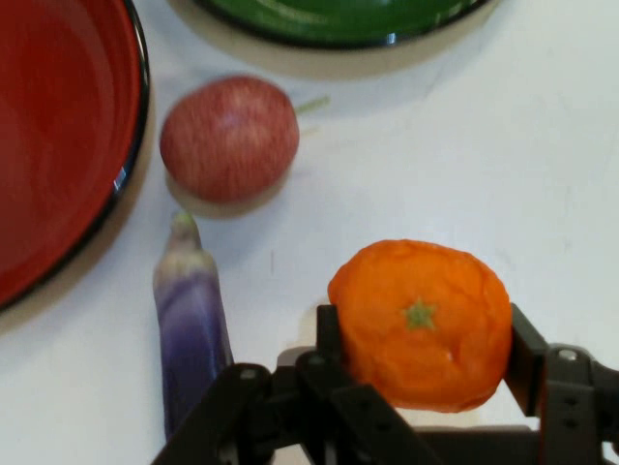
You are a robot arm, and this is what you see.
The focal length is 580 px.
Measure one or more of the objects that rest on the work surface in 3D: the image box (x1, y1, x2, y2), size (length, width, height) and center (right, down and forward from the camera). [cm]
red apple: [160, 76, 300, 203]; [6.3, 5.0, 5.4]; [-3.5, -4.0, 28.5] cm

